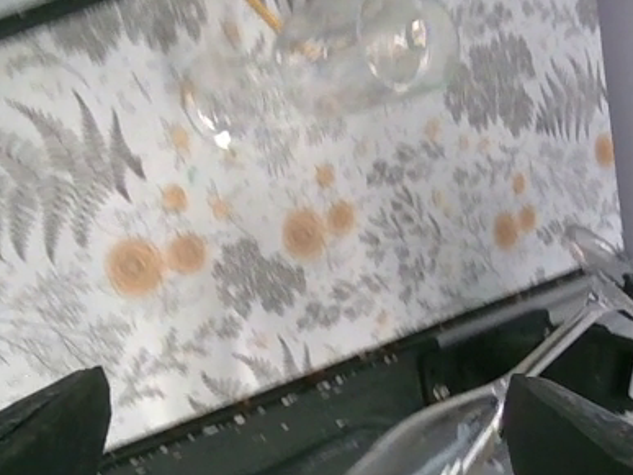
- From where this photo was taken, how far away is the spot at (496, 48)?
Options: 73.3 centimeters | 107.1 centimeters | 50.1 centimeters
- 73.3 centimeters
- Of the spot at (363, 92) and the spot at (517, 338), which is a longer way from the camera?
Options: the spot at (363, 92) | the spot at (517, 338)
- the spot at (517, 338)
- Can you estimate how far the spot at (71, 259) is from the spot at (377, 153)?
Options: 28.5 centimeters | 74.6 centimeters | 46.1 centimeters
- 28.5 centimeters
- Find the depth of the spot at (215, 205).
Options: 52.2 centimeters | 88.4 centimeters
- 52.2 centimeters
- what's the real distance the spot at (496, 48) to the spot at (455, 215)
Options: 18.4 centimeters | 26.3 centimeters | 54.0 centimeters | 37.7 centimeters
- 18.4 centimeters
- What distance separates the spot at (71, 259) from the camera?
Options: 23.6 centimeters | 45.4 centimeters
- 45.4 centimeters
